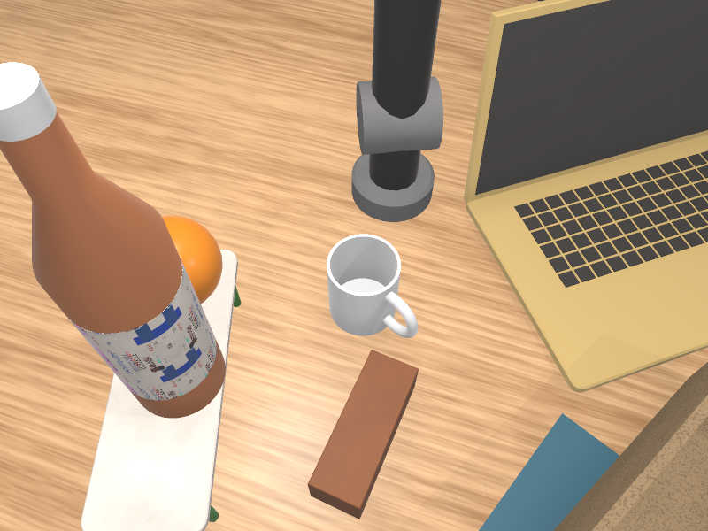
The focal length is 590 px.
What's the depth to the bottle at 108,259, in centimetres?
31.1 cm

Hey, which is nearer the camera, the laptop at 598,178 or the block at 363,434?
The block

I want to know how far the mug at 366,274 is from the camera. Report lengths in centimetres.
60.9 cm

From where this photo was taken, how far away is the spot at pixel 553,238, in centimetres?
63.2 cm

